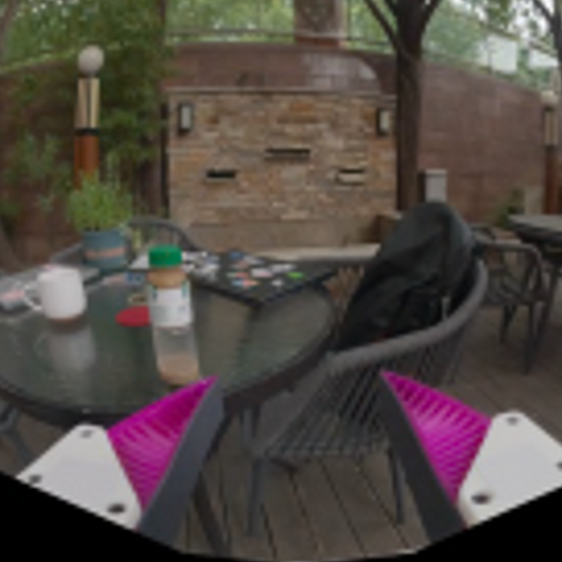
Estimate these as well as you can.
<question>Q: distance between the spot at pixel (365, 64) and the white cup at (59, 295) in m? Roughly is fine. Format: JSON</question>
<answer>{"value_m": 4.1}</answer>
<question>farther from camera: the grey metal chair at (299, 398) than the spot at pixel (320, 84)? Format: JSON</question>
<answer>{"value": false}</answer>
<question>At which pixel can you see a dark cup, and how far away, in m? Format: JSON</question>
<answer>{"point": null, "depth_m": null}</answer>
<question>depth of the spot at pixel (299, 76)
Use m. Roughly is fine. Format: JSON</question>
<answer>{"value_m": 3.4}</answer>
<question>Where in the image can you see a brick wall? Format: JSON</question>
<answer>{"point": [270, 150]}</answer>
